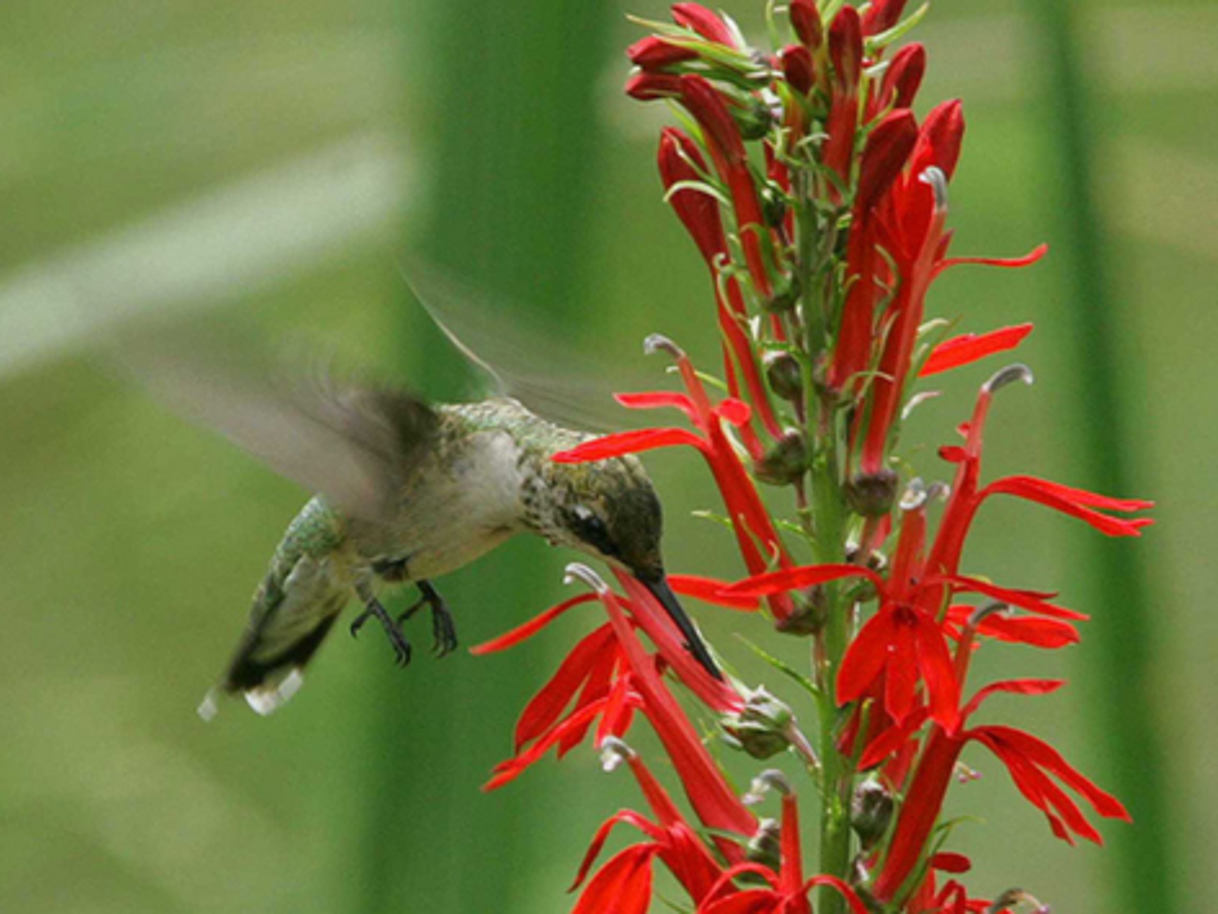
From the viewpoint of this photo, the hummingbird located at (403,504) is 0.355 m away.
